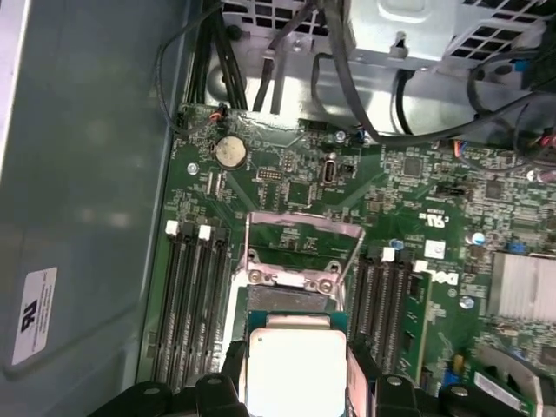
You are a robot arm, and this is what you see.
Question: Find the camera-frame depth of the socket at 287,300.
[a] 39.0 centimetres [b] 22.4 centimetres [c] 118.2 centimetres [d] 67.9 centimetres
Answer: [b]

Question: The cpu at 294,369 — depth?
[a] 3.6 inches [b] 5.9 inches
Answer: [b]

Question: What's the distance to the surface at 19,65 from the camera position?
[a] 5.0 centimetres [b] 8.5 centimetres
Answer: [b]

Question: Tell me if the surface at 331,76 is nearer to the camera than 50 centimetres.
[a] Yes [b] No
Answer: [a]

